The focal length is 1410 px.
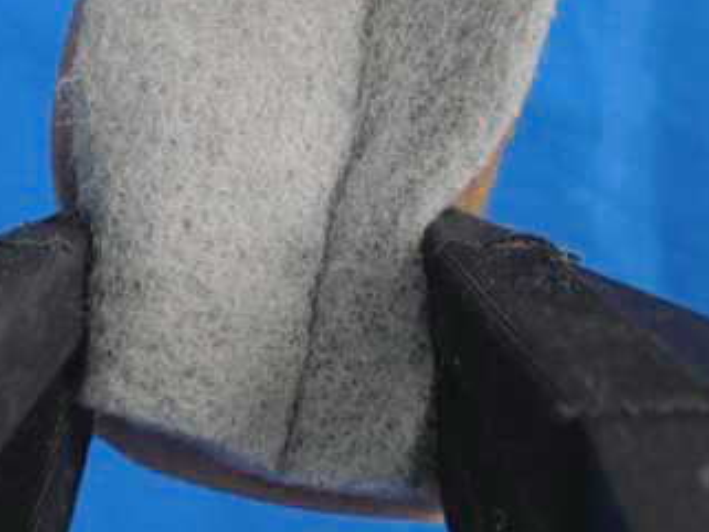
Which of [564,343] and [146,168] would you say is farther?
[146,168]

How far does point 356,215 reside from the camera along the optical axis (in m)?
0.143

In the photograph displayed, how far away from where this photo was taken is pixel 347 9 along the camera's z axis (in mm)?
143

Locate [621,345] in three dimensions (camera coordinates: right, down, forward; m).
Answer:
(0.020, 0.006, 0.106)

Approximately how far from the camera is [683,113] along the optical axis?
329 millimetres

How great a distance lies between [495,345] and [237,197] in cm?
3.8

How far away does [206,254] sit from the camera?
140 millimetres

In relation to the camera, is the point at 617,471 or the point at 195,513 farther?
the point at 195,513

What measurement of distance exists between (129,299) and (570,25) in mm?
215

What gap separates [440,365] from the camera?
0.138 metres

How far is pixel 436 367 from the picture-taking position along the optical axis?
0.461 feet

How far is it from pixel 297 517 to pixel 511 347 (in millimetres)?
186

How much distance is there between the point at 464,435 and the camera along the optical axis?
0.421 feet

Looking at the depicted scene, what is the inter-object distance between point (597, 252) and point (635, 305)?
0.196 m

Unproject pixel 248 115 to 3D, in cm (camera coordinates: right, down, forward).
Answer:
(-1.1, -1.5, 14.1)

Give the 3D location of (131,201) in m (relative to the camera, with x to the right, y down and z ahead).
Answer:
(-0.022, -0.006, 0.137)

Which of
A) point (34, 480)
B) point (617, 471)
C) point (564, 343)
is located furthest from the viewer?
point (34, 480)

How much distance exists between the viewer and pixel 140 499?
0.285 m

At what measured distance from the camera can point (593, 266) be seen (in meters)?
0.315

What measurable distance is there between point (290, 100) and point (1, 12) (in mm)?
186

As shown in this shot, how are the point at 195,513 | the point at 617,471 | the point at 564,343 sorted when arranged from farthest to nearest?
the point at 195,513 → the point at 564,343 → the point at 617,471

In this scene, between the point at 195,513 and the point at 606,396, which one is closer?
the point at 606,396

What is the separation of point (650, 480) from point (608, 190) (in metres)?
0.238
